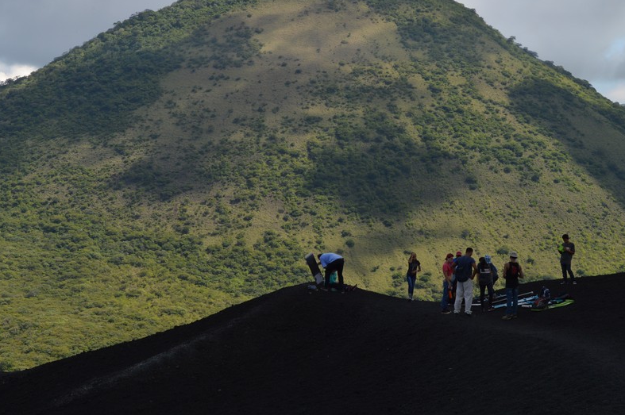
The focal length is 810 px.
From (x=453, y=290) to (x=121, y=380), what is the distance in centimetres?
1032

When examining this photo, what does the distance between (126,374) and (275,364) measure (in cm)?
402

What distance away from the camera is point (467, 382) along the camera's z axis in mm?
16882

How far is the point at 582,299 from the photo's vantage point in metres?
24.5

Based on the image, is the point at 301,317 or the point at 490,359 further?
the point at 301,317

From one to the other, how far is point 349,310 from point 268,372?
195 inches

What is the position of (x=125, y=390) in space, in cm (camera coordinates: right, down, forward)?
(-485, 473, 2075)

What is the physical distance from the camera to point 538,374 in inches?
629

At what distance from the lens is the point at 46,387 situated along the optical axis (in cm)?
2263

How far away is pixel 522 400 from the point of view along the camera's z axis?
14.6m

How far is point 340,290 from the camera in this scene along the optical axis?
1083 inches

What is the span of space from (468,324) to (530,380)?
233 inches

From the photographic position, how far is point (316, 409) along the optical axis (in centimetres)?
1725

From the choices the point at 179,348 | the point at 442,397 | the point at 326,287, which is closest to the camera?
the point at 442,397

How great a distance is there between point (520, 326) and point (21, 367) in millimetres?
54513

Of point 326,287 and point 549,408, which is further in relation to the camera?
point 326,287

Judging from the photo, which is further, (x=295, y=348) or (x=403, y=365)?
(x=295, y=348)

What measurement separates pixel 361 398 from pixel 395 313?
7305 mm

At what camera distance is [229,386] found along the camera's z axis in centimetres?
2045

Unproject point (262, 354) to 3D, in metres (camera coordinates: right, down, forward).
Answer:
(-1.42, 4.14, 22.77)

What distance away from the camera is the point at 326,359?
70.4 feet

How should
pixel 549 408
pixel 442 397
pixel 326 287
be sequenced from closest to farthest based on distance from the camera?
pixel 549 408 < pixel 442 397 < pixel 326 287

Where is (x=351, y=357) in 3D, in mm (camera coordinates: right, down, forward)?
(999, 3893, 21085)
